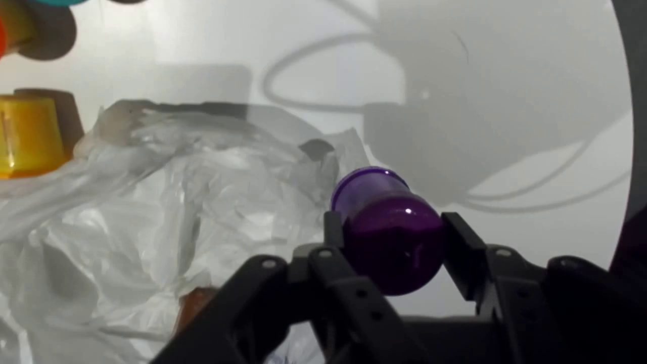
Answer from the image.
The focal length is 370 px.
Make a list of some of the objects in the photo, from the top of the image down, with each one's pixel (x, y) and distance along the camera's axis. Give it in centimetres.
1. yellow plastic bottle: [31, 145], 24.7 cm
2. white plastic bag: [99, 252], 30.9 cm

